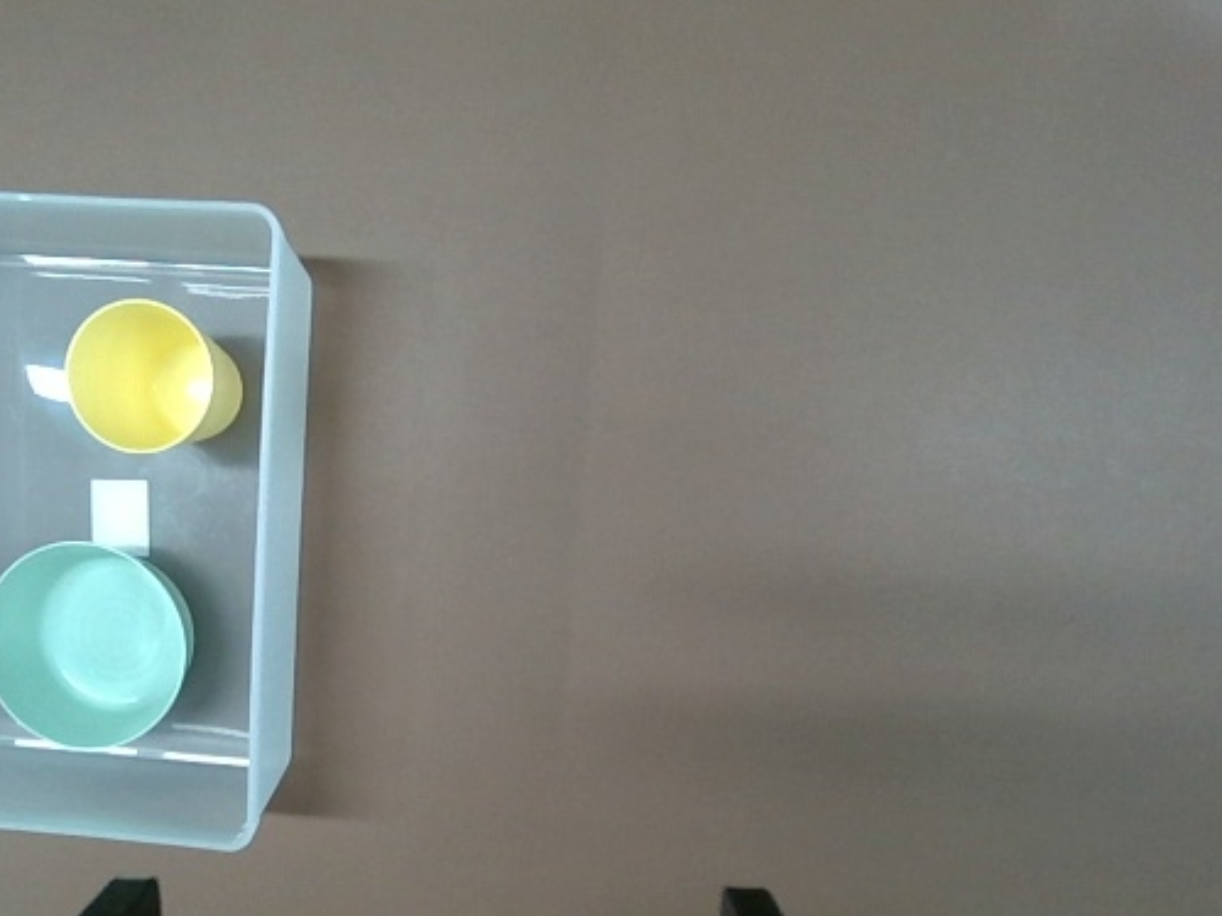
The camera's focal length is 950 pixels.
Side to side, the width of the cup located at (x=155, y=385) is about 0.081 m.
